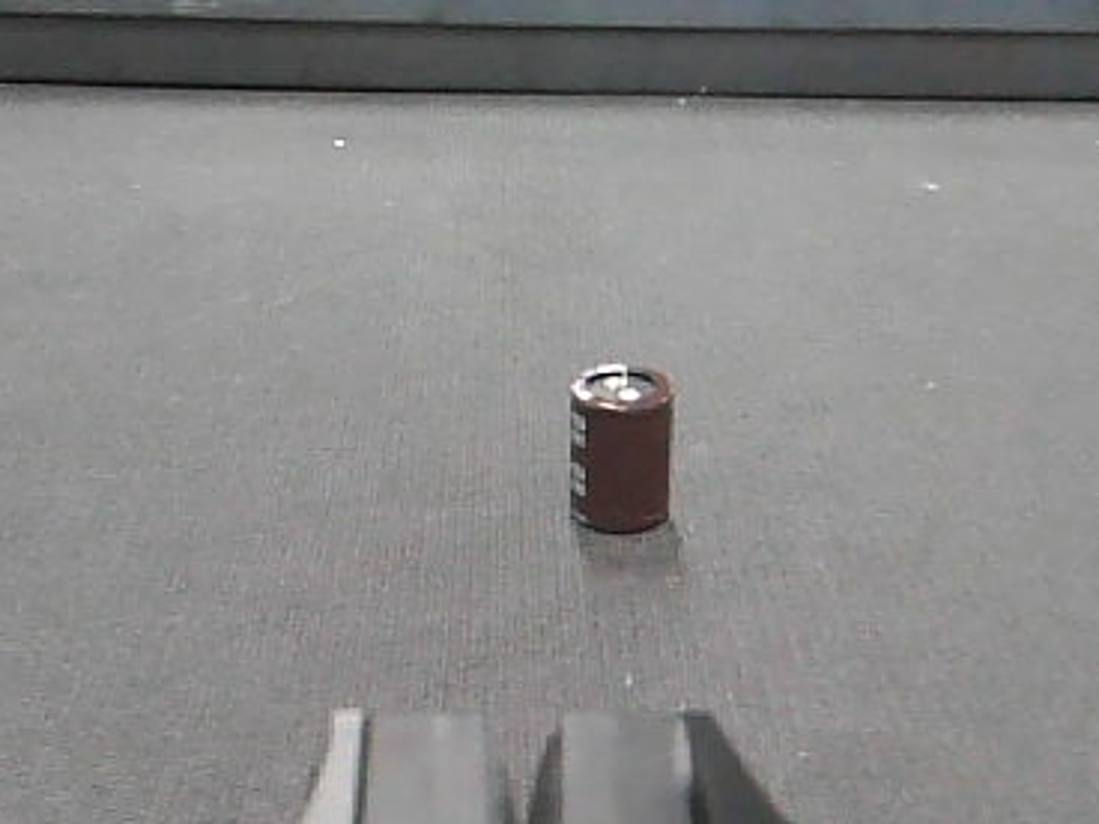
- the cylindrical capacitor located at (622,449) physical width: 2.9 cm
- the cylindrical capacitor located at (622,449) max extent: 5.1 cm
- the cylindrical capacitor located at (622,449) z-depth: 42.4 cm
